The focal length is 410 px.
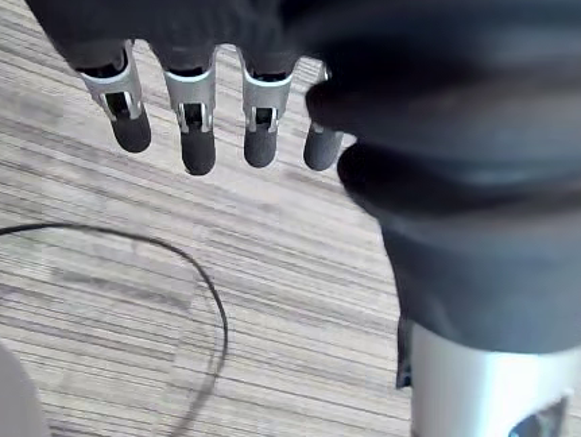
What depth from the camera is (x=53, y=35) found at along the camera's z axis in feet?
0.298

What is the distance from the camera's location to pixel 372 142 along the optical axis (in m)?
0.067

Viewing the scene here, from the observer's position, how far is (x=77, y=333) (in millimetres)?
492

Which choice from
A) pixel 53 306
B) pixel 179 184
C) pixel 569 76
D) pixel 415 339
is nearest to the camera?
pixel 569 76

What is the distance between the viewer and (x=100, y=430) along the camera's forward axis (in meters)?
0.488

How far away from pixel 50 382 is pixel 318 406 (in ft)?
1.196

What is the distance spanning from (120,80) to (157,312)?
0.454 metres

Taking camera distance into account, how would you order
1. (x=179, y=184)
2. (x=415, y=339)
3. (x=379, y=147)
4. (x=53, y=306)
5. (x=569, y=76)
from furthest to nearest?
(x=179, y=184) → (x=53, y=306) → (x=415, y=339) → (x=379, y=147) → (x=569, y=76)

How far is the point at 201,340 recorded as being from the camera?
0.550 m

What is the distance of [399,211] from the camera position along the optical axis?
66 millimetres

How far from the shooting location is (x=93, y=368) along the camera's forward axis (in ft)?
1.620

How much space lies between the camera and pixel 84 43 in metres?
0.095

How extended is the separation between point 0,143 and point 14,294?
0.192 metres

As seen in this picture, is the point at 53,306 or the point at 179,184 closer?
the point at 53,306

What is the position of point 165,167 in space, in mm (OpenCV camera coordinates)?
(-177, -71, 559)

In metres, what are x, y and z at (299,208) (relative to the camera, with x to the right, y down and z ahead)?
(0.013, -0.016, 0.629)

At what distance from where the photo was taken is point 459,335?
0.081m

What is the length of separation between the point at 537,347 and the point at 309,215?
0.556 metres

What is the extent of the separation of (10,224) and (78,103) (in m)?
0.182

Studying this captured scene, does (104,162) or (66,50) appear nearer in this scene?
(66,50)

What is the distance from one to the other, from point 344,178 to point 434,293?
2.6 cm

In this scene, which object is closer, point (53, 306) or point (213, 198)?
point (53, 306)

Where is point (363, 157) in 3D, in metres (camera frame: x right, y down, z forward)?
(0.013, -0.011, 0.074)
